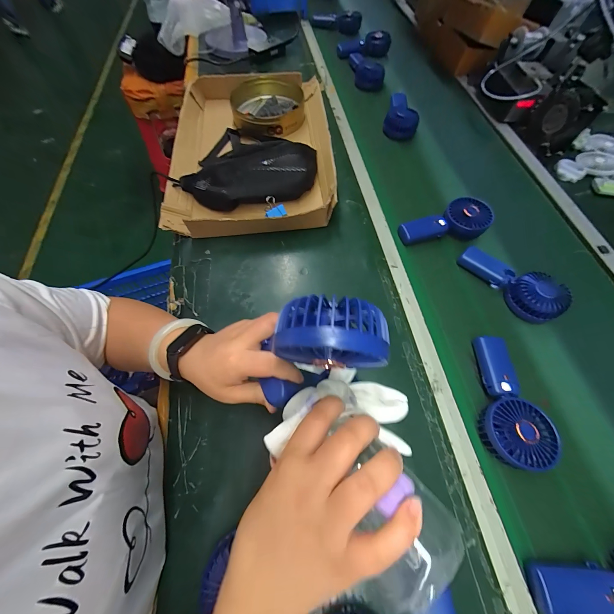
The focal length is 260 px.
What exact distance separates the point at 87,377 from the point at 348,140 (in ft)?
2.236

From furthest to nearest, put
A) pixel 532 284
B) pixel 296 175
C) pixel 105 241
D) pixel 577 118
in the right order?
1. pixel 105 241
2. pixel 577 118
3. pixel 296 175
4. pixel 532 284

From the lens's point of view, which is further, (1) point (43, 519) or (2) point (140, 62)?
(2) point (140, 62)

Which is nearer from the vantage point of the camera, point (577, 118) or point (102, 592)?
point (102, 592)

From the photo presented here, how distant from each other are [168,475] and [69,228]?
5.435ft

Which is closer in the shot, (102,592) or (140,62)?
(102,592)

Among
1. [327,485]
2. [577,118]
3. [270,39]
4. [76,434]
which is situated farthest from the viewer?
[270,39]

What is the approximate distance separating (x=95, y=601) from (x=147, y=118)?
138.1cm

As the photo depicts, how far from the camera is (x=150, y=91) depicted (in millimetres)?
971

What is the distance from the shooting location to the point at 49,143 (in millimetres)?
1490

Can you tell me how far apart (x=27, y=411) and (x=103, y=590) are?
134mm

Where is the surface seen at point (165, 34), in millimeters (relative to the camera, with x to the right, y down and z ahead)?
(-467, -895, 861)

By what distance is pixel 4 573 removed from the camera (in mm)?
147

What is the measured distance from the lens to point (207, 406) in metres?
0.390

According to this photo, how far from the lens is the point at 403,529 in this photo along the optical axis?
147 millimetres

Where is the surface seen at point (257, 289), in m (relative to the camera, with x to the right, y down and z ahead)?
(-0.089, -0.031, 0.470)

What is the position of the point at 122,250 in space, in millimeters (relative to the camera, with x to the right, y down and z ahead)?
(-1041, -317, 1479)

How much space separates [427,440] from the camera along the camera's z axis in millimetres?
371

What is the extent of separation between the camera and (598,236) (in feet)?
1.801

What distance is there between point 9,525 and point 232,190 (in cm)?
50.5

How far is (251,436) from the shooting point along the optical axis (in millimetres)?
369

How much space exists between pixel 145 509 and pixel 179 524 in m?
0.102

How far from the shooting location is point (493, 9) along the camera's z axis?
2.342ft
